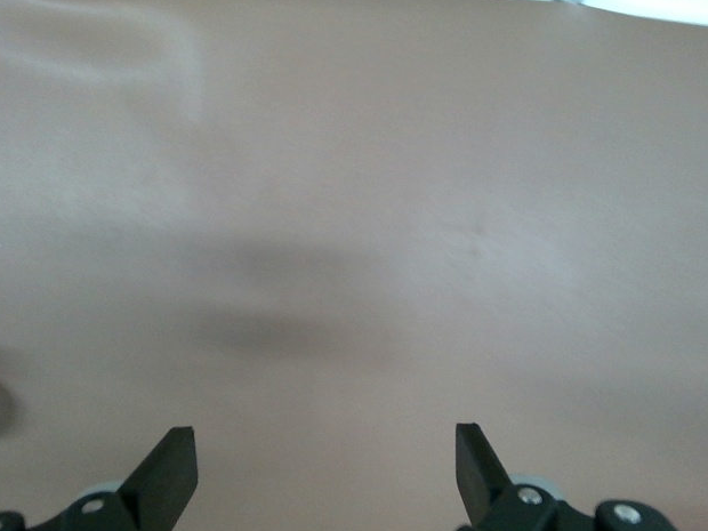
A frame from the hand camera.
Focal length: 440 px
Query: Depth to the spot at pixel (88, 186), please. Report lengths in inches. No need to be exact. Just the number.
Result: 17
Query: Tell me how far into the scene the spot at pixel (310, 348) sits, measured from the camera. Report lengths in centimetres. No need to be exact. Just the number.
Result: 41
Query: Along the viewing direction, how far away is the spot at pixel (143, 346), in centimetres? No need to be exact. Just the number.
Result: 42
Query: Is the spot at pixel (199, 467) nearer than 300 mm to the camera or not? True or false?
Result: false
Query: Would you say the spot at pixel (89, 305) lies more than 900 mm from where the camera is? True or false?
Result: false
